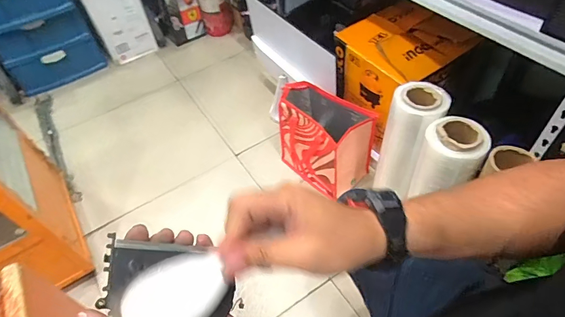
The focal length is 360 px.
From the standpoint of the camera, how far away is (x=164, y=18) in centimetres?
192.6

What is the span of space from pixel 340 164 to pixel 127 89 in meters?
1.439

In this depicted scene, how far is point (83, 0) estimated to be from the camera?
5.499ft

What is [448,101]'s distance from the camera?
0.866 metres

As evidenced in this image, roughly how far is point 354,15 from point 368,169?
0.541m

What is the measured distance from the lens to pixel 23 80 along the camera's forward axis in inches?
71.87

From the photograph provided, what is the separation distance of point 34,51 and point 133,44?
0.450 meters

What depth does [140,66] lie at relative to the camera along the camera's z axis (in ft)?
6.697

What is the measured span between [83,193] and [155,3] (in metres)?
1.041

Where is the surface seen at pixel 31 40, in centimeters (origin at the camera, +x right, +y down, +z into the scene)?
(-117.7, -55.6, 171.0)

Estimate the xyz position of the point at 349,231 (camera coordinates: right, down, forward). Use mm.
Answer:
(52, 57, 283)

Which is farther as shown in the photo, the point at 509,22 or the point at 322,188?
the point at 322,188

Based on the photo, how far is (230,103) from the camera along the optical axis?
1690 mm

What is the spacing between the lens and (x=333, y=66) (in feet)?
3.805

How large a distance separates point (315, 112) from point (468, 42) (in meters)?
0.521

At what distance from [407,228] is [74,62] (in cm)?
205.1

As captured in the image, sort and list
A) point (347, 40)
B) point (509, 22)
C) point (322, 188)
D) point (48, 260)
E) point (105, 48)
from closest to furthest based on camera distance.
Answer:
point (509, 22), point (48, 260), point (347, 40), point (322, 188), point (105, 48)

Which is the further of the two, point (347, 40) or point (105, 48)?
point (105, 48)

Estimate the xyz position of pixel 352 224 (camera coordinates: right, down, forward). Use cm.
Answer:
(5.6, 5.2, 29.0)

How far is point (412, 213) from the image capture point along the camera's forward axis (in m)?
0.309

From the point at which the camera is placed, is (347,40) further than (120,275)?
Yes

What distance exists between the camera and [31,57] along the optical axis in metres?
1.776

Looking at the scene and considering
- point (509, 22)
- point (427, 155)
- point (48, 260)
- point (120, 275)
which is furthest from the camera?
point (48, 260)
